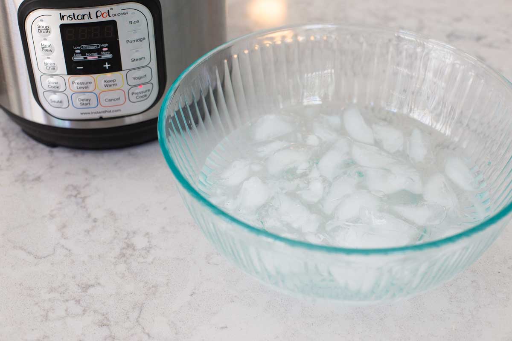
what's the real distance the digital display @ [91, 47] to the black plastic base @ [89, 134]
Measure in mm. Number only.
96

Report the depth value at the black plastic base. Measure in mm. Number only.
847

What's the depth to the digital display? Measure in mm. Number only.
791

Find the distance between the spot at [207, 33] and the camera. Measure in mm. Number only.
866

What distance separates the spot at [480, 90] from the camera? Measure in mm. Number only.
829

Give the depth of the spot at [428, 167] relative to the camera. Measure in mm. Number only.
830

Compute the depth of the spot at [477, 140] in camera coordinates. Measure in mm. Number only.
838

